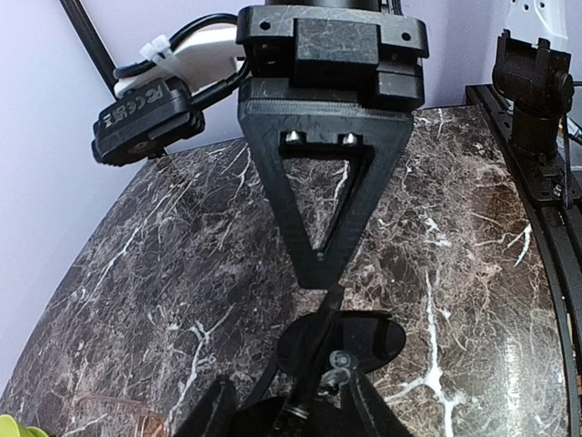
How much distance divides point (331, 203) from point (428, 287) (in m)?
0.16

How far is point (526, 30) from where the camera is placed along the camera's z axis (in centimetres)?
21.5

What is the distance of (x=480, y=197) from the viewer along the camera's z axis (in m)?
0.31

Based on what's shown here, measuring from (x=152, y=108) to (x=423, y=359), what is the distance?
24.8 centimetres

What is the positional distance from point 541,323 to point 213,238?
0.38 metres

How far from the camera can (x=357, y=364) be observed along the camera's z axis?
0.10 meters

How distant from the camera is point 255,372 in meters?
0.26

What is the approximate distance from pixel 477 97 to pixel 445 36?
118 mm

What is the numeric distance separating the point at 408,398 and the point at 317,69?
0.744 feet

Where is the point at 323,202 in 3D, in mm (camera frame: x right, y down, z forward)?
(41, -19, 386)

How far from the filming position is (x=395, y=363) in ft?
0.73

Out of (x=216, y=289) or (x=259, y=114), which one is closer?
(x=259, y=114)

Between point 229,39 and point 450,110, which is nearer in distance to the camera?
point 229,39

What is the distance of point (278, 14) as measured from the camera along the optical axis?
84mm

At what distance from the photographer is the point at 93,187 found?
58.5cm

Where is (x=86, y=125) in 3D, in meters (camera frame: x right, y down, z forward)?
(-0.443, -0.202, 0.564)

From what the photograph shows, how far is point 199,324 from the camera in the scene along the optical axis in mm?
313

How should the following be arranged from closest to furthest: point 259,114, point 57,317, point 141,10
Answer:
point 259,114
point 57,317
point 141,10

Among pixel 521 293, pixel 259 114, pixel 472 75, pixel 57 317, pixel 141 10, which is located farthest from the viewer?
pixel 141 10

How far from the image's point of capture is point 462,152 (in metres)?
0.36

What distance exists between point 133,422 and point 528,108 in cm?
53.8

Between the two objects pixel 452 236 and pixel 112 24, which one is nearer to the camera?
pixel 452 236

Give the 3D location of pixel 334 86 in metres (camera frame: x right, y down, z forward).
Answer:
(0.016, -0.047, 0.106)
